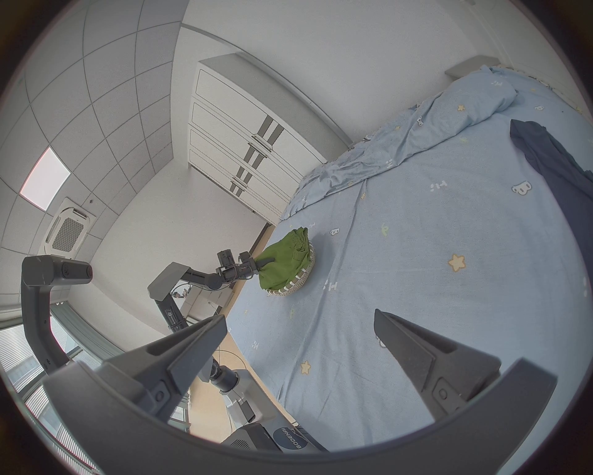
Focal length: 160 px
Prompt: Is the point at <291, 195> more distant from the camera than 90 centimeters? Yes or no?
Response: yes

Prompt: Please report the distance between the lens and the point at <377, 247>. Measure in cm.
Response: 42 centimeters

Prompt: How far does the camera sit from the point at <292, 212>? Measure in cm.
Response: 124 centimeters

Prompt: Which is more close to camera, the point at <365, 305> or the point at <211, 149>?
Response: the point at <365, 305>

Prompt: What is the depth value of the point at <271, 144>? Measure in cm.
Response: 138 centimeters

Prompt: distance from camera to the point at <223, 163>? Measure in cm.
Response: 185 centimeters

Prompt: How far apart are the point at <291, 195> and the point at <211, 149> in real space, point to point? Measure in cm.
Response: 118 centimeters

